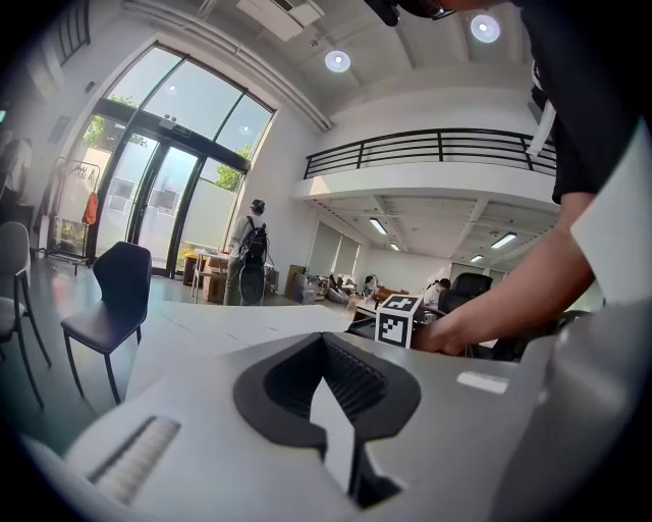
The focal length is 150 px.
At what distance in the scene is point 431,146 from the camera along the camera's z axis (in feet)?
6.68

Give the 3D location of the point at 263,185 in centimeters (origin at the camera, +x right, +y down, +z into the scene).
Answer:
(-132.6, -164.4, 315.4)

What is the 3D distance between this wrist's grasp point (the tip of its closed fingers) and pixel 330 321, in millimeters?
564

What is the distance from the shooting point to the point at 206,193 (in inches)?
98.09

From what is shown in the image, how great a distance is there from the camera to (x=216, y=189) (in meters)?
2.63

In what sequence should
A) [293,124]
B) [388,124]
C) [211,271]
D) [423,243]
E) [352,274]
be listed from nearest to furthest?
[211,271] → [388,124] → [293,124] → [423,243] → [352,274]

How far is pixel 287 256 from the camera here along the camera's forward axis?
4033 millimetres

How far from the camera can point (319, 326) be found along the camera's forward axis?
550 mm

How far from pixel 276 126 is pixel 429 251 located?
6.34 m

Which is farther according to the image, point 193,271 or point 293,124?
point 293,124

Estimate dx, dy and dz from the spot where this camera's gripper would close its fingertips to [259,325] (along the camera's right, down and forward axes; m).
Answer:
(-0.202, 0.155, 0.324)

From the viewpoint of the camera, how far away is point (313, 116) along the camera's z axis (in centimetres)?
334.7

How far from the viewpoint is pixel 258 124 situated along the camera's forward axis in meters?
2.90

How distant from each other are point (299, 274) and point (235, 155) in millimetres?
3283

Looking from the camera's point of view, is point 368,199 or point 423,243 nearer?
point 368,199

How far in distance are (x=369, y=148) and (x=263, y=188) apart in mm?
2490

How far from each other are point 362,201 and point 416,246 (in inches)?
137.93

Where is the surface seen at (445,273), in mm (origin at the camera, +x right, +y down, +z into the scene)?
(4603, 585, 4850)

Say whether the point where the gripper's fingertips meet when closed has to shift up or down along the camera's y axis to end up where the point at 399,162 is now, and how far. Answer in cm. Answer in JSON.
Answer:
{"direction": "up", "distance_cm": 188.1}

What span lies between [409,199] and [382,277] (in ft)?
13.46

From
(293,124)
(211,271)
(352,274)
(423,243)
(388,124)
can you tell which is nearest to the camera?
(211,271)

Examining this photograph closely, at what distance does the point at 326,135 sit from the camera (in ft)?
12.35

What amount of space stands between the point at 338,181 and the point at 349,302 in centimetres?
367.4

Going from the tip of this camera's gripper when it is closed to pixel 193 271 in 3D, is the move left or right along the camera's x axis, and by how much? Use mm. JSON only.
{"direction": "left", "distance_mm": 2355}

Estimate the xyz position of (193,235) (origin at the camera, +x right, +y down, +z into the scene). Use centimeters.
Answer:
(-250.5, -44.9, 246.0)

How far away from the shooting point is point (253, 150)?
9.839ft
